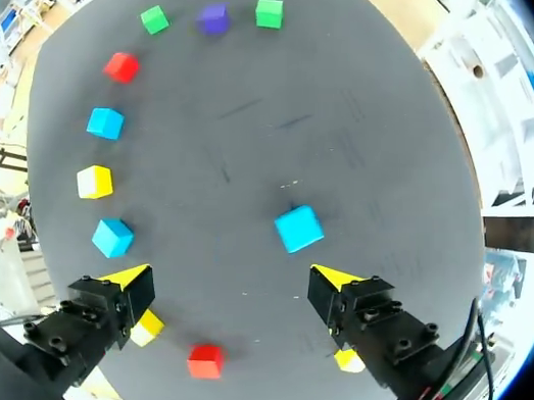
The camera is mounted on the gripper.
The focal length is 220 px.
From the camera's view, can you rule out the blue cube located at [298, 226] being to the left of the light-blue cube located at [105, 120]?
Yes
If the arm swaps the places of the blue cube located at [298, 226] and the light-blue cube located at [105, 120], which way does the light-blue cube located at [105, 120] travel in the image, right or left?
Right
